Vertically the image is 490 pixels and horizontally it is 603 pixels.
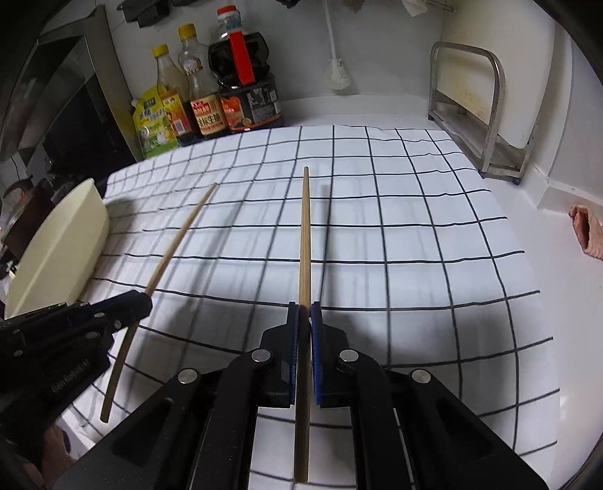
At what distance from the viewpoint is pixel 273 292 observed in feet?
0.555

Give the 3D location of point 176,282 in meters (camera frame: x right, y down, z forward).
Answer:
(-0.116, 0.023, 0.189)

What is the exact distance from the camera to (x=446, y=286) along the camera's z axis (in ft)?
0.474

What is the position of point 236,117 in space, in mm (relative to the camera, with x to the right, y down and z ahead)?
(-111, -232, 324)

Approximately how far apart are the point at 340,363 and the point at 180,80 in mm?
505

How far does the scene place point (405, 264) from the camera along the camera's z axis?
0.537ft

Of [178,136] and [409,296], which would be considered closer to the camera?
[409,296]

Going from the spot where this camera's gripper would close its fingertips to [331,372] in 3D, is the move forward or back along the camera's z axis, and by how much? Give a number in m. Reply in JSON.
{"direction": "back", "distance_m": 0.056}

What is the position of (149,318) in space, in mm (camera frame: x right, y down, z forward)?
(-137, 55, 168)

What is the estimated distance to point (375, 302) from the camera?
5.94 inches

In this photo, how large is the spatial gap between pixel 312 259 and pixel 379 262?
52 mm

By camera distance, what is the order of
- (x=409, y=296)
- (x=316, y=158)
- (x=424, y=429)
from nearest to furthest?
(x=424, y=429) → (x=409, y=296) → (x=316, y=158)

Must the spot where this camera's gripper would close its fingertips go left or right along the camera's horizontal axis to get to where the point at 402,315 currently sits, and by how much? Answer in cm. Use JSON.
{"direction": "right", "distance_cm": 6.5}

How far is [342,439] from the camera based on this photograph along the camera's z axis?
0.099 m

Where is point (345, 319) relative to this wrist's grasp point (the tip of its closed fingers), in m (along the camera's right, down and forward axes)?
(0.027, 0.004, 0.019)

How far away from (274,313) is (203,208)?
16.5cm

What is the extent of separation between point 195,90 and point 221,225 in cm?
31.0

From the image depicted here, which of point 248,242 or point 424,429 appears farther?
point 248,242

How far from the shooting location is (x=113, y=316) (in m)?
0.102

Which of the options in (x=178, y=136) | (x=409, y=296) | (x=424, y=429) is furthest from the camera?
(x=178, y=136)

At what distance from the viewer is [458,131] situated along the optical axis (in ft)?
0.859

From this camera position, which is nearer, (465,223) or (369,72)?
(465,223)

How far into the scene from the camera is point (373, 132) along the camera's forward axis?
0.283 metres

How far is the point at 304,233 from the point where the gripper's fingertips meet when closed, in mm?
61

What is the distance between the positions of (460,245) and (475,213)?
0.045 metres

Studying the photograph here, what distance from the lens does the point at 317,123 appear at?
0.374 meters

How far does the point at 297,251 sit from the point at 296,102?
0.348 m
